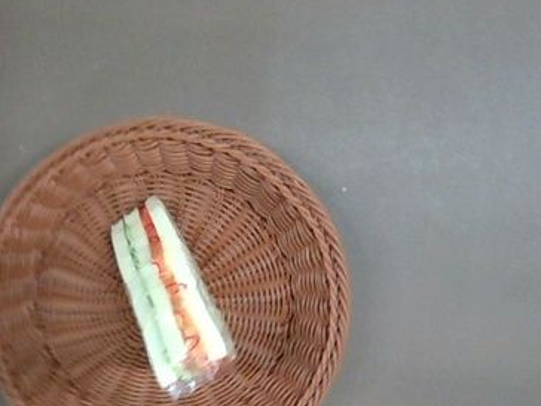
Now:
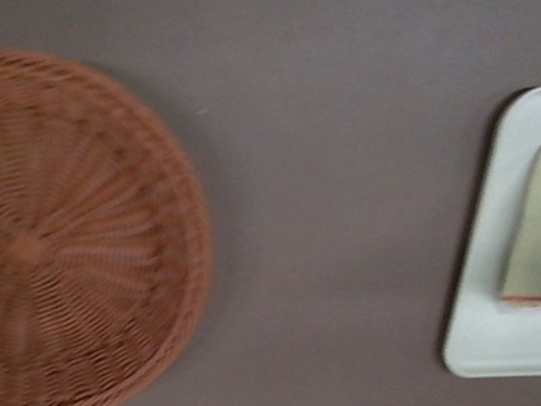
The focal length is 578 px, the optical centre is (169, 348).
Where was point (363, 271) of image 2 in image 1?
[497, 357]
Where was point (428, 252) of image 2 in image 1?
out of view
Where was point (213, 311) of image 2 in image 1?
[336, 386]
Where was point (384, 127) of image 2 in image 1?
[526, 213]
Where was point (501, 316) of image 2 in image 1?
out of view
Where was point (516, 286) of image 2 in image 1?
out of view
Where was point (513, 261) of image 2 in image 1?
out of view
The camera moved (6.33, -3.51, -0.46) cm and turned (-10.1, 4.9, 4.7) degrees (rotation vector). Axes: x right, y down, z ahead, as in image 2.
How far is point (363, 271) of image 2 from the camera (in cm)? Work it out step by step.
Match in image 1: (497, 357)
Lens distortion: small
Corrected for the turn = (497, 357) rotated by (10.1, -4.9, -4.7) degrees = (435, 232)
Shift in x = 435 - 363 = 72 px
Pixels from centre = 435 - 169 = 266 px
Depth = (focal length * move right - pixels from centre * move ahead) / shift = (578 * 6.33 - 266 * (-0.46)) / 72 = (3658.74 - (-122.36)) / 72 = 3781.1 / 72 = 52.5 cm
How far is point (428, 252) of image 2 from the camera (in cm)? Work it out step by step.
Match in image 1: out of view, so can't triangulate
Depth by eye: about 51.7 cm
